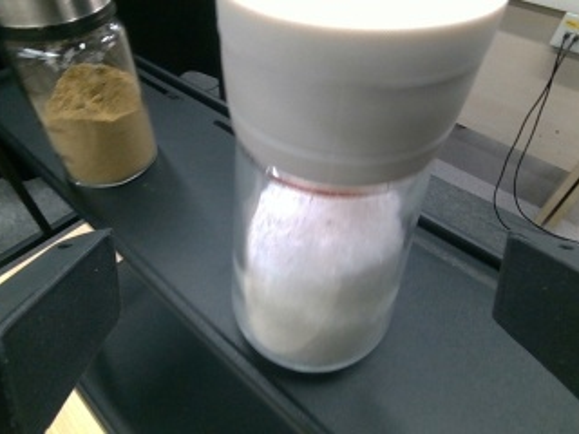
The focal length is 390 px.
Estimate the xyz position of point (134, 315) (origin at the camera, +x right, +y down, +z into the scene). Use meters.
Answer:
(-0.197, 0.125, 0.490)

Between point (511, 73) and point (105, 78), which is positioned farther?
point (511, 73)

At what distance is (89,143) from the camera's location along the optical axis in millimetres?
220

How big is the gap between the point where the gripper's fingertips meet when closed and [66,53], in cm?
16.4

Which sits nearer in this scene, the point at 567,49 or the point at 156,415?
the point at 156,415

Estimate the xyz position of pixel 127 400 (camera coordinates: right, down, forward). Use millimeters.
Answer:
(-177, 201, 419)

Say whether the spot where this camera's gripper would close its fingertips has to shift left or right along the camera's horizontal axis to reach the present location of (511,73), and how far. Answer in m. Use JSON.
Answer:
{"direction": "right", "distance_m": 0.848}

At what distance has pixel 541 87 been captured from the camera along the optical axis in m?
1.517

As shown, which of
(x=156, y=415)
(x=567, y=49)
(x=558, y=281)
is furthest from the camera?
(x=567, y=49)

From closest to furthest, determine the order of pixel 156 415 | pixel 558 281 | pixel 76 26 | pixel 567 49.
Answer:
pixel 558 281, pixel 76 26, pixel 156 415, pixel 567 49

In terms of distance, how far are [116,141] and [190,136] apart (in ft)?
0.240

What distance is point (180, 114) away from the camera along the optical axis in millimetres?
314

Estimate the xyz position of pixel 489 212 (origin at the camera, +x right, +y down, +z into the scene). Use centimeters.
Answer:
(83.6, -1.9, 168.7)

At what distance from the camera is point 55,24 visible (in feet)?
0.596

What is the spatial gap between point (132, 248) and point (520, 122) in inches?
71.32

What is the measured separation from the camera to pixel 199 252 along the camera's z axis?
0.219m

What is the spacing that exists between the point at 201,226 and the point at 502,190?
5.875ft

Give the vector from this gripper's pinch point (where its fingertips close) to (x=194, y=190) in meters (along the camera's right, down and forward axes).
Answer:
(-0.065, -0.023, 0.141)

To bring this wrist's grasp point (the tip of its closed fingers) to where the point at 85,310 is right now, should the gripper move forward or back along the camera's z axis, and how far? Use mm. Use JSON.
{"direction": "back", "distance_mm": 36}

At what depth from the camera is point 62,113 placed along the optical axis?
203 millimetres

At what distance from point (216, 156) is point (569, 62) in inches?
62.83

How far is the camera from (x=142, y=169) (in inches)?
10.12

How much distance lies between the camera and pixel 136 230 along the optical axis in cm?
22.6

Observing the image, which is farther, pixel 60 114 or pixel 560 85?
pixel 560 85

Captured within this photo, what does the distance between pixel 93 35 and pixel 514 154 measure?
1.918 metres

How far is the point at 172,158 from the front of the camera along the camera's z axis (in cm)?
27.5

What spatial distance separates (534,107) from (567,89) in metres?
0.126
